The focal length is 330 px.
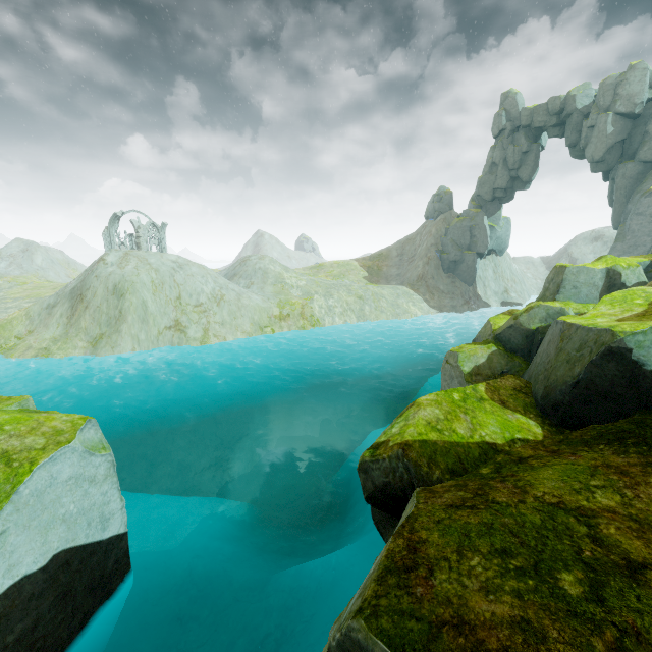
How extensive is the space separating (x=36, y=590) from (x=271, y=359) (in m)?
25.7

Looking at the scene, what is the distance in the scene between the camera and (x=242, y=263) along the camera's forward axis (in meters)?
43.8

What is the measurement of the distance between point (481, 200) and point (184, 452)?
5360cm

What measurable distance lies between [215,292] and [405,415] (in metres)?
29.5

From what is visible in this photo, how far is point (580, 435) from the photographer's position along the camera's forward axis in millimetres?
6773

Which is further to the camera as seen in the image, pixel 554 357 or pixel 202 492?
pixel 202 492

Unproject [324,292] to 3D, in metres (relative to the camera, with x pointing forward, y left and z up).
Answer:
(41.50, 0.19, 4.21)

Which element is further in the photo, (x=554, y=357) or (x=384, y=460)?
(x=554, y=357)

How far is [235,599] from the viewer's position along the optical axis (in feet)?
33.4

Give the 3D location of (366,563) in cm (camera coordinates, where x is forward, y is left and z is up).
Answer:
(1010, -125, -737)

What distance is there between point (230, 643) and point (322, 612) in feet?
8.73

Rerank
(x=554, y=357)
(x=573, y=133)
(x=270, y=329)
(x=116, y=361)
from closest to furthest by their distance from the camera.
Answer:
1. (x=554, y=357)
2. (x=116, y=361)
3. (x=270, y=329)
4. (x=573, y=133)

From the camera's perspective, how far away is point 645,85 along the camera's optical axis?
114 feet

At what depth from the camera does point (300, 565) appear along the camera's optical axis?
1057 centimetres

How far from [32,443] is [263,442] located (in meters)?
19.0

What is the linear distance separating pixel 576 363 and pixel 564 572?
6.51 metres

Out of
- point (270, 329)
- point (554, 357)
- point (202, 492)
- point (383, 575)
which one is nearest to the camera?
point (383, 575)

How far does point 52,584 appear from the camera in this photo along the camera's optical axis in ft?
20.9

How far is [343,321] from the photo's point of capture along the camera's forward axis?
39.5 meters

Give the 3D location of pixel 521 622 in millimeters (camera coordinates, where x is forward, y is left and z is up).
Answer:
(2986, -1787, -2720)

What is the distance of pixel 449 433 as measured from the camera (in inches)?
298

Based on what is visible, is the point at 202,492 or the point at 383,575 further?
the point at 202,492

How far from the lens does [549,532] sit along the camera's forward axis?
4059 mm
